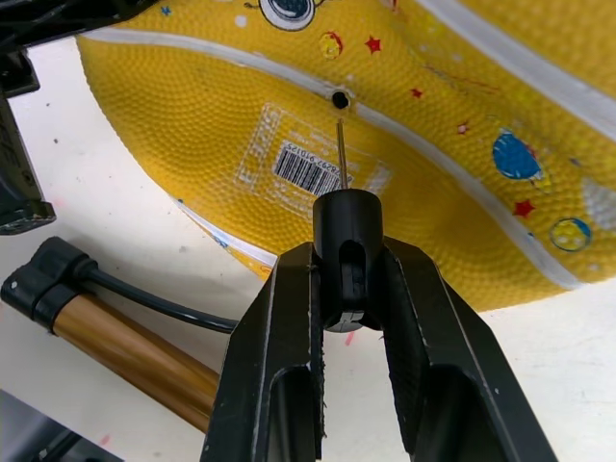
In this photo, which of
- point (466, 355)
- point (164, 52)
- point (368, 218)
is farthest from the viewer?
point (164, 52)

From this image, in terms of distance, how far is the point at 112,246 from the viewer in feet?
0.77

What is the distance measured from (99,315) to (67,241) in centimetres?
5.8

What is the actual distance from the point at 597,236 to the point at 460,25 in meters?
0.06

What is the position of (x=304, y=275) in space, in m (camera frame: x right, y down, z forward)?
(-0.001, 0.010, 0.082)

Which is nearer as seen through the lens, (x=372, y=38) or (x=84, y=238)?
(x=372, y=38)

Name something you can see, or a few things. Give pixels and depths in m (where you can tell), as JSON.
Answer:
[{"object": "barcode label", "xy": [305, 168], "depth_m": 0.138}, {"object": "thin needle", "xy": [341, 143]}, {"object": "black needle fitting", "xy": [345, 218]}]

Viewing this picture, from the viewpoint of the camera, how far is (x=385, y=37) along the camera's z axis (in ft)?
0.35

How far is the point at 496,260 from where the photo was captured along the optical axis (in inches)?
4.06

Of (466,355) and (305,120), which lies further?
(305,120)

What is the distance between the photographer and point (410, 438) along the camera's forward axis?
0.227 feet

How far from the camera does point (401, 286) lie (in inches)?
3.01

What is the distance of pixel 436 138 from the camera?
111 millimetres

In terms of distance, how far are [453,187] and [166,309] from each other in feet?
0.58

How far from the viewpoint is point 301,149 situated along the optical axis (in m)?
0.14

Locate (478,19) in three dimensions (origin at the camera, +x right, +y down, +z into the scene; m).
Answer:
(0.029, -0.035, 0.063)

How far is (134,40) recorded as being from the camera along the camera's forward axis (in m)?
0.11

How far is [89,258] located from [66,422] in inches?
4.31
